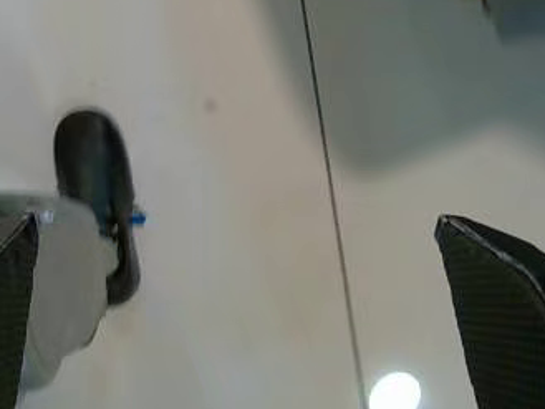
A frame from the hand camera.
real distance the surface at <125, 322> to the surface at <81, 336>	270 mm
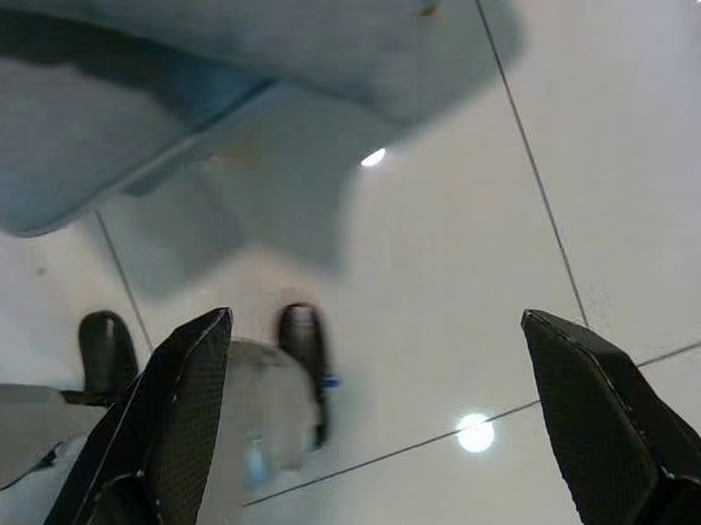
real distance the tiled floor at pixel <533, 134> to the surface at <98, 267>	611 mm
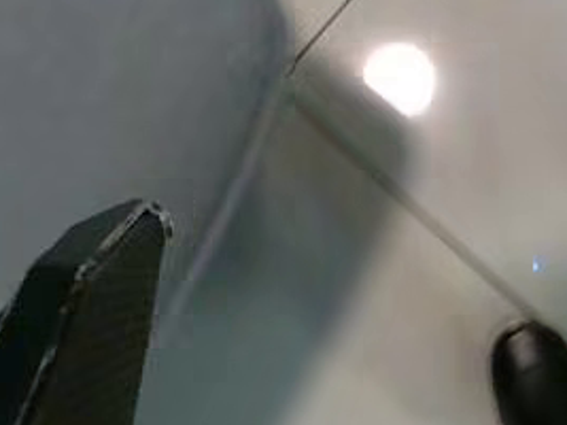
real distance the surface at <147, 334> to the surface at <374, 134>	589 mm
